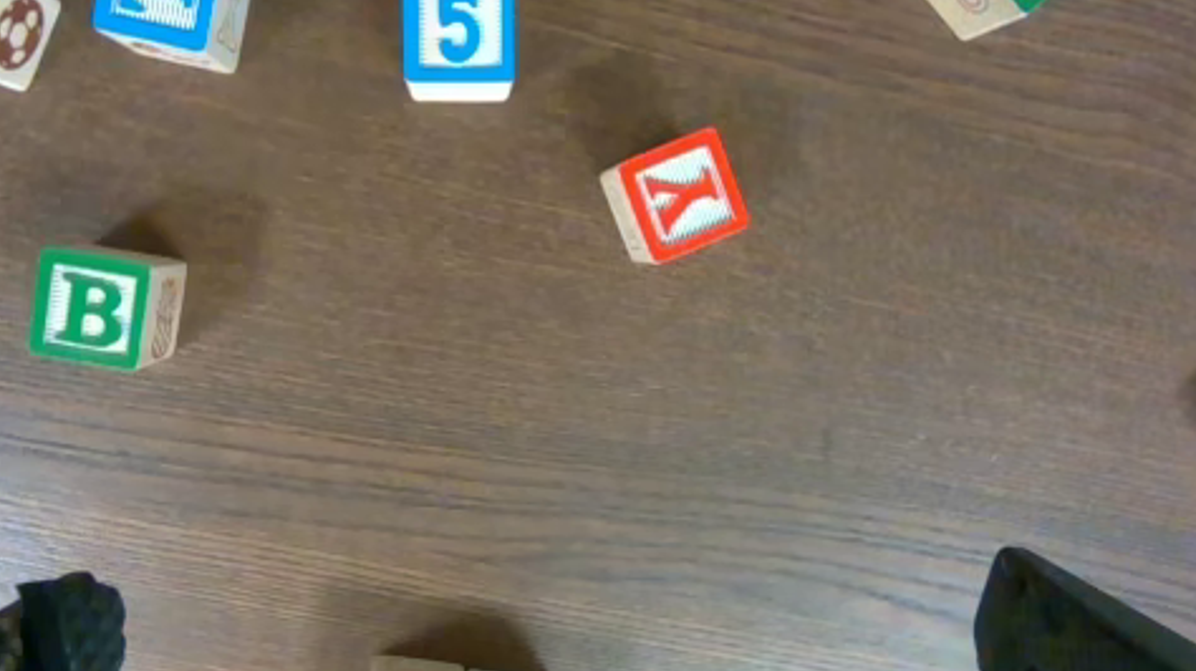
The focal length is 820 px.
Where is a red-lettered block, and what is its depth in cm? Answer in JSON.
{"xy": [672, 187], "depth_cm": 22.9}
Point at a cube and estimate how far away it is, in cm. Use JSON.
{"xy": [107, 311], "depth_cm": 22.3}
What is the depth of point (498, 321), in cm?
26.0
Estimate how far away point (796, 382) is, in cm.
26.9
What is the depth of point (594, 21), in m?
0.25
